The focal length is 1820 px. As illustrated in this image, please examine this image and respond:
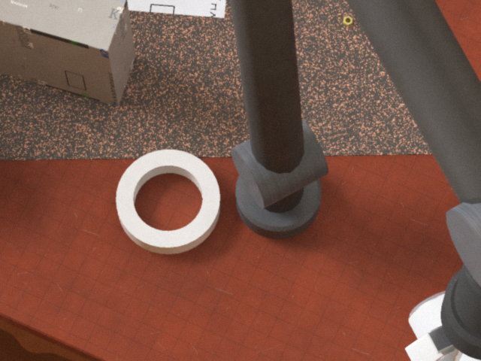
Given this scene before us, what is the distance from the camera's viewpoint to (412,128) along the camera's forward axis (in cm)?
202.9

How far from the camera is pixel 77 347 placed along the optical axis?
76.67 inches

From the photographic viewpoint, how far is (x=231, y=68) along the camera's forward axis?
6.747ft

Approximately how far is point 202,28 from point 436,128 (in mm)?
834

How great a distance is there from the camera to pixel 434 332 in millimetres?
1456

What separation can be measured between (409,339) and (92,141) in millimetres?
414

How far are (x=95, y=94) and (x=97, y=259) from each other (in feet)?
0.613

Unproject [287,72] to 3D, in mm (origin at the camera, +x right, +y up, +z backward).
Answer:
(44, 100, -1687)

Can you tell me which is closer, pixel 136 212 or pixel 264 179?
pixel 264 179

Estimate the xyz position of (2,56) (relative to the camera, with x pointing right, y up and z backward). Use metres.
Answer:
(-0.262, 0.136, -2.007)

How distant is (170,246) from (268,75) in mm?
343

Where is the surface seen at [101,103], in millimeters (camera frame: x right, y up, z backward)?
(-157, 86, -2043)

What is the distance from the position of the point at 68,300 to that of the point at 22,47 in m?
0.278

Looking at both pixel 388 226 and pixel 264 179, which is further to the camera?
pixel 388 226

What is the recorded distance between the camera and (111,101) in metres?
2.030

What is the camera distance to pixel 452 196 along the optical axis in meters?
2.003

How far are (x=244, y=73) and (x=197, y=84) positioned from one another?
0.360 meters

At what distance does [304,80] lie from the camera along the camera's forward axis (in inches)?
80.73

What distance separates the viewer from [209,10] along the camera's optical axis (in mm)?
2081

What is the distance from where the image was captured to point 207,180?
78.13 inches
